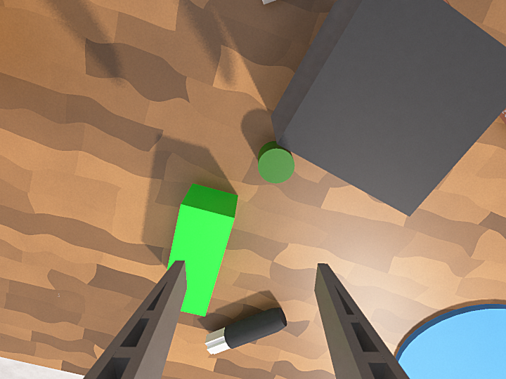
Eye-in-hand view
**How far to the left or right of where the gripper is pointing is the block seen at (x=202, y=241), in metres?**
0.024 metres to the left.

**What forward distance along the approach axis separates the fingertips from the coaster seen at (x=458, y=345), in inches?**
Approx. 2.3 inches.

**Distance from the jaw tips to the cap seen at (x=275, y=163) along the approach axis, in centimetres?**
Approx. 4.5 centimetres.

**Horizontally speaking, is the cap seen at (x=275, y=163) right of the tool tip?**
Yes.

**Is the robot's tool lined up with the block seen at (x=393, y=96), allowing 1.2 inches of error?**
No.

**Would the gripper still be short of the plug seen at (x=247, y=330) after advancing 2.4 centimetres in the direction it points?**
Yes.

